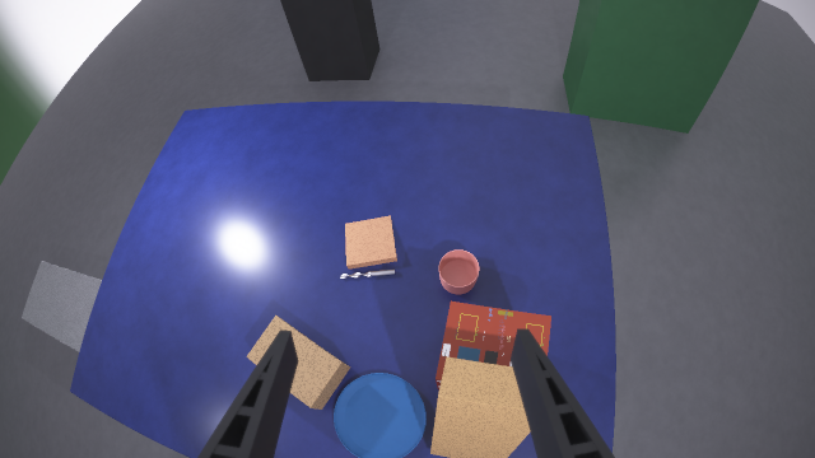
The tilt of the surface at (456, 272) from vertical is 90°.
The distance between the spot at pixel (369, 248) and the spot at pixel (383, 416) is 29 cm.
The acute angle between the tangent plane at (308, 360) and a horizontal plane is 0°.
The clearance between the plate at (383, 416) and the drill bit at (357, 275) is 17 cm.
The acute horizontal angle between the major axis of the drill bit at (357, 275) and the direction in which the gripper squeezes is 3°.
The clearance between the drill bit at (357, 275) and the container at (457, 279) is 8 cm.
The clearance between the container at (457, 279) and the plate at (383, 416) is 17 cm.
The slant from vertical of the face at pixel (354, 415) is 90°.
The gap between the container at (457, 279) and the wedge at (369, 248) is 8 cm.
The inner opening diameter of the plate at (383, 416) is 14 cm.
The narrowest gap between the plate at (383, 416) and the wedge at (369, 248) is 19 cm.
